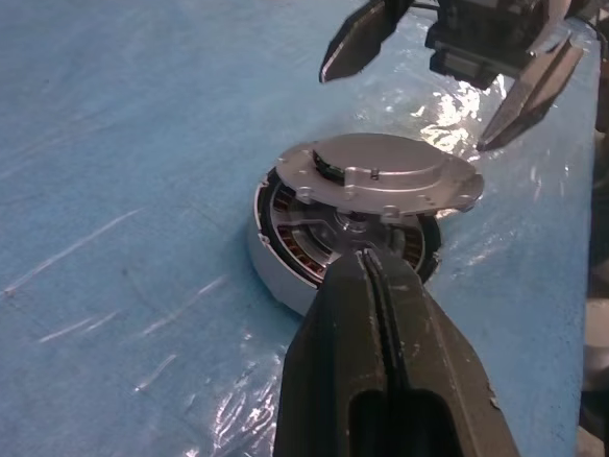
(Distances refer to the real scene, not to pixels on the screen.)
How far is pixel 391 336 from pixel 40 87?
0.276 meters

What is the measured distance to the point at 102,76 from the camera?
0.893ft

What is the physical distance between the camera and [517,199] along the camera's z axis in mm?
304

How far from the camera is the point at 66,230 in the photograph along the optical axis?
195mm

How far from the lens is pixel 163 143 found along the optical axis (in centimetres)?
24.6

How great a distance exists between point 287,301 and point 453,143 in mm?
219

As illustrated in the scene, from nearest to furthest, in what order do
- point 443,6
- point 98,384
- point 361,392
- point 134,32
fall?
1. point 361,392
2. point 98,384
3. point 443,6
4. point 134,32

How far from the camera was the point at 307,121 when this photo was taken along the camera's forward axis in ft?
0.973

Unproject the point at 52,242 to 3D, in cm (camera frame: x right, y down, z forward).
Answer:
(-11.5, 0.6, 18.9)

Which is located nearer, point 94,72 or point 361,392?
point 361,392

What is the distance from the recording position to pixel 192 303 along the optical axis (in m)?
0.187

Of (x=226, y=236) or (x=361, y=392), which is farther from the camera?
(x=226, y=236)

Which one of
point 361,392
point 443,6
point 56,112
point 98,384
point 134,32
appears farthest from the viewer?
point 134,32

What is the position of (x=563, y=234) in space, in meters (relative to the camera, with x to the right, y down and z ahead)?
(0.190, 0.004, 0.292)

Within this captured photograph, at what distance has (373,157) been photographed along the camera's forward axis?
7.32 inches

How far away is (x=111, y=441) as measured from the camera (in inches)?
5.81

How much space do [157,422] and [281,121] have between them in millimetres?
203

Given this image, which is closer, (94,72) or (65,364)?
(65,364)

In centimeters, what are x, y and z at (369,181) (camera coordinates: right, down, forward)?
(2.8, -2.0, 17.4)

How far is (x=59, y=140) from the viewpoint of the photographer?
0.752 ft

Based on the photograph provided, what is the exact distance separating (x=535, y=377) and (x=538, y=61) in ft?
0.508

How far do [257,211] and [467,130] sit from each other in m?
0.242

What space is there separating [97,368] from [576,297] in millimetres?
268
